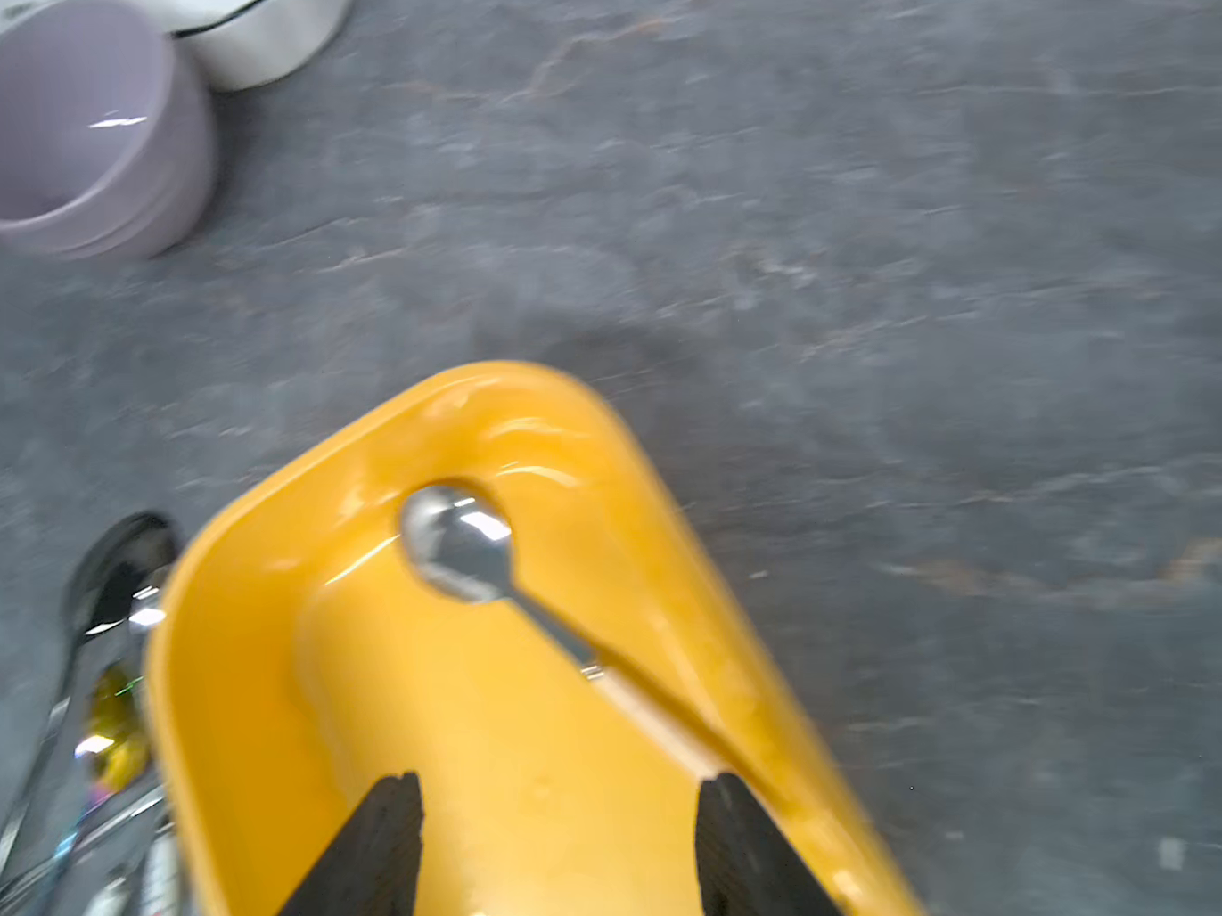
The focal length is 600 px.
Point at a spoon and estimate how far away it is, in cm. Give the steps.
Position in the image: (459, 538)
Edge pixels: (410, 494), (686, 770)
Span in pixels = √((686 − 410)² + (770 − 494)²) = 390 px
Physical span ≈ 13.6 cm
Depth = focal length × physical span / span in pixels = 600 × 13.6 / 390 = 20.9 cm
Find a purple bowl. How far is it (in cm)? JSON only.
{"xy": [78, 115], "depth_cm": 29.5}
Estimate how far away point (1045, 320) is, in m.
0.235
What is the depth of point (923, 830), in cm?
19.7
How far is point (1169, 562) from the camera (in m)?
0.207
